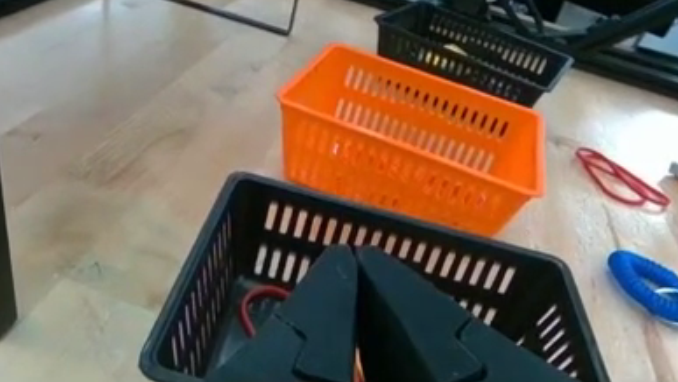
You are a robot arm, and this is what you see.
Question: Need depth of the spot at pixel (30, 62) from the camera. (in inches) Roughly is fine.
Answer: 16 inches.

Question: Let me check the distance from the spot at pixel (247, 146) to the spot at pixel (88, 337). (in inches) Roughly is fine.
Answer: 7 inches.

Question: depth from camera for the spot at pixel (342, 205)
(in inches) Roughly is fine.
Answer: 10 inches.

Question: depth from camera for the spot at pixel (247, 146)
(in inches) Roughly is fine.
Answer: 15 inches.

Question: Based on this photo, what's the distance between the spot at pixel (30, 62) and the spot at pixel (396, 197) in inches? Roughly is fine.
Answer: 11 inches.

